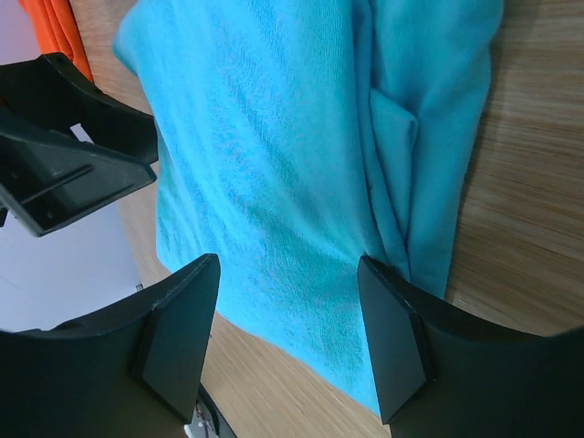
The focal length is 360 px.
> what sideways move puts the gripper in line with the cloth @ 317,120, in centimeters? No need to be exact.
right by 1 centimeter
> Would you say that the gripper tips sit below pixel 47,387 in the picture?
no
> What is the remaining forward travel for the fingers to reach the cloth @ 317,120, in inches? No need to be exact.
~1 inch
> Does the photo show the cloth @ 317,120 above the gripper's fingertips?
yes
